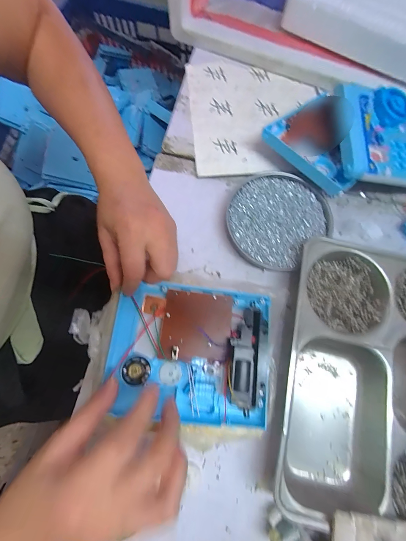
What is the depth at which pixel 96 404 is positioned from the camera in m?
0.193

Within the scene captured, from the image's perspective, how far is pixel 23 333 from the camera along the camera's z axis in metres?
0.298

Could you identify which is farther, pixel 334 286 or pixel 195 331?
pixel 334 286

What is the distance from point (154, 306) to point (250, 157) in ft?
0.847

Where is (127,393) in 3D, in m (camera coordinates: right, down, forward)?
(-0.073, 0.118, 0.229)

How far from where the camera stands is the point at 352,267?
0.963 feet

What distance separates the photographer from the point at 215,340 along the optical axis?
25.3cm

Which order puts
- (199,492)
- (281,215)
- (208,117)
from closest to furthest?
(199,492) < (281,215) < (208,117)

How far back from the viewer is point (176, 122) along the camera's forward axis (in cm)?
36.6

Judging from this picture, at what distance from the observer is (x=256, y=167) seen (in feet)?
1.128

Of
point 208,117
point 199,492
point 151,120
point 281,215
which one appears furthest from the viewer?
point 151,120

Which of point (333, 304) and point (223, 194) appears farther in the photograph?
point (223, 194)

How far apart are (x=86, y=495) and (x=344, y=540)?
222mm

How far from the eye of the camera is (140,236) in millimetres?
220

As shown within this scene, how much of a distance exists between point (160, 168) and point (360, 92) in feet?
0.924

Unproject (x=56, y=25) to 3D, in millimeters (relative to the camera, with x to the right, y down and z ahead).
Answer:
(-155, -259, 252)

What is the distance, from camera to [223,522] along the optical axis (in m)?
0.242

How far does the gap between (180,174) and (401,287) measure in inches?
12.52

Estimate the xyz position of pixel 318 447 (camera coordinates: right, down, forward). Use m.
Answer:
(0.127, 0.196, 0.262)

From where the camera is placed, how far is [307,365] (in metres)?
0.281

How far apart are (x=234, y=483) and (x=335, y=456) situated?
11.2cm

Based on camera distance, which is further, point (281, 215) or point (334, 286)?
point (281, 215)

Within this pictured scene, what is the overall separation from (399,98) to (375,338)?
0.301 m
